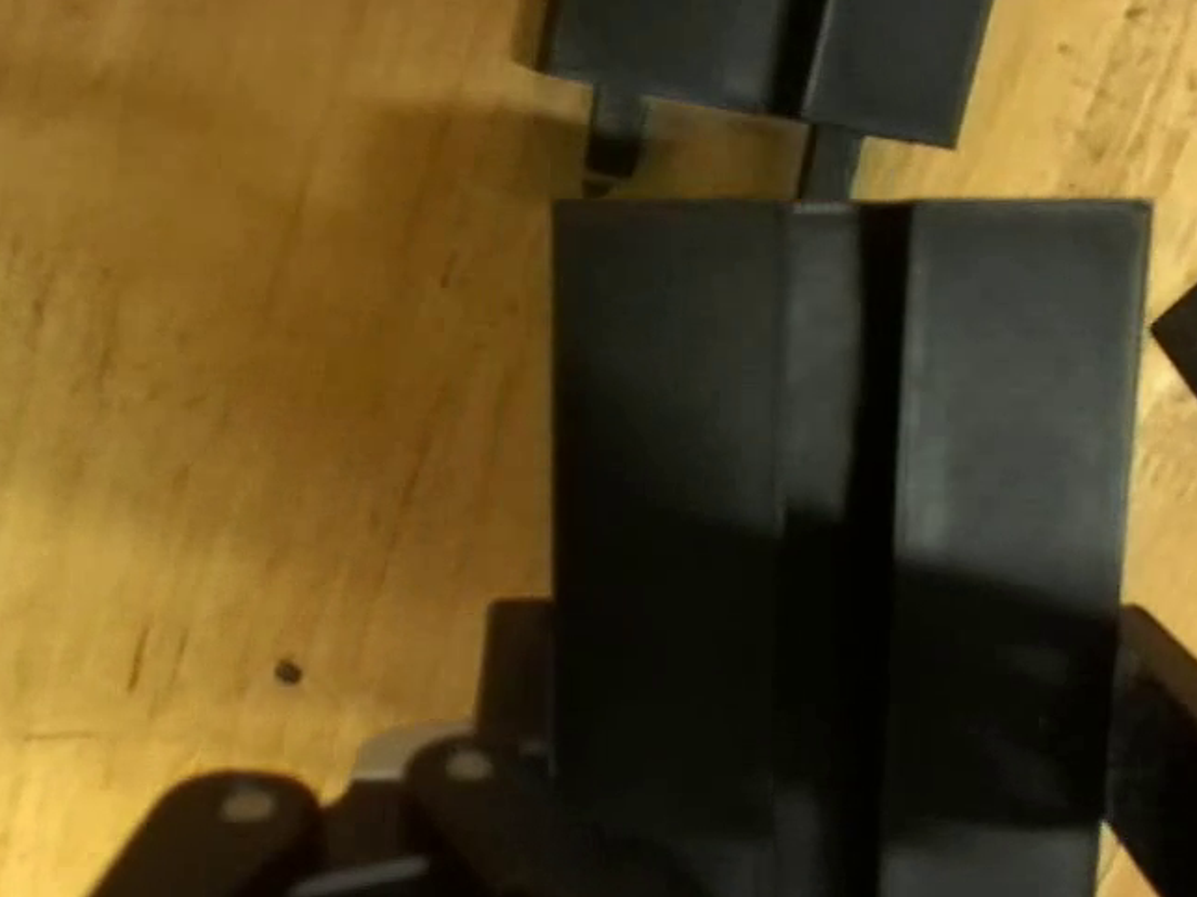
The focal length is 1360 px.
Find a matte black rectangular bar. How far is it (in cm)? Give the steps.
Position in the image: (1030, 270)
Edge pixels: (895, 577), (1118, 592)
Apparent span = sqrt((1118 - 895)^2 + (592 - 577)^2) = 224 px
Real span: about 2.4 cm
Distance = focal length * real span / apparent span = 1360 * 2.4 / 224 = 14.6 cm
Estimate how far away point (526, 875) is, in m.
0.098
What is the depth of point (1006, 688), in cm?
14.7
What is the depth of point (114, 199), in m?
0.201
